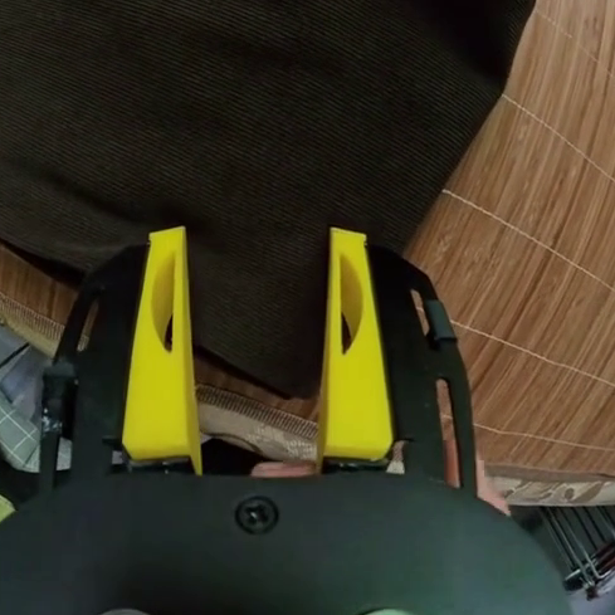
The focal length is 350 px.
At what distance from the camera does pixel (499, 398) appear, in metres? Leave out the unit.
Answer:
0.207
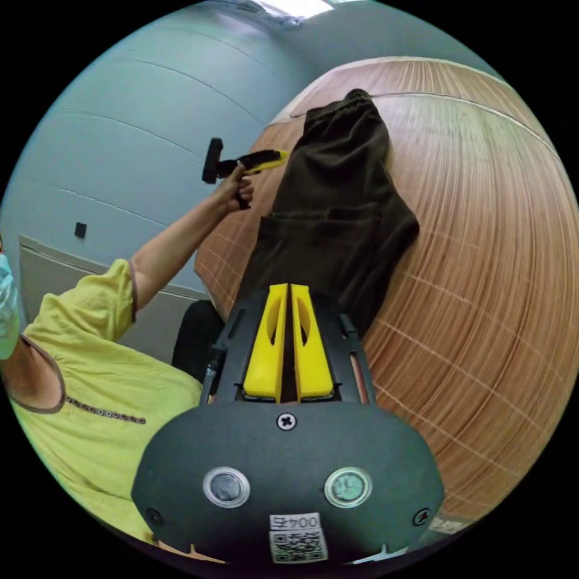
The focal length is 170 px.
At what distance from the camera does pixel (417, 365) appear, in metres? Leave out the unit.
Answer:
0.147
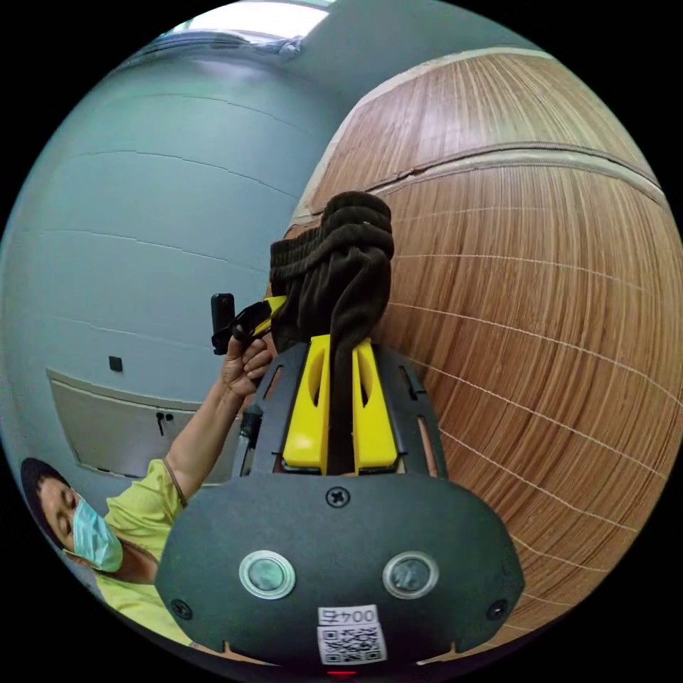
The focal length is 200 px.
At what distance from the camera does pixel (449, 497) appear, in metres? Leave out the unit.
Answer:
0.043
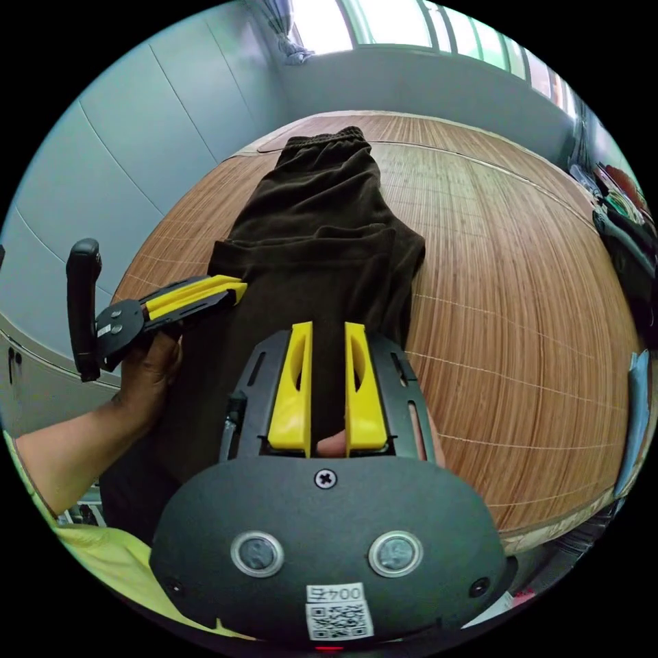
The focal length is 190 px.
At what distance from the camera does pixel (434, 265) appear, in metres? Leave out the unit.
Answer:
0.203
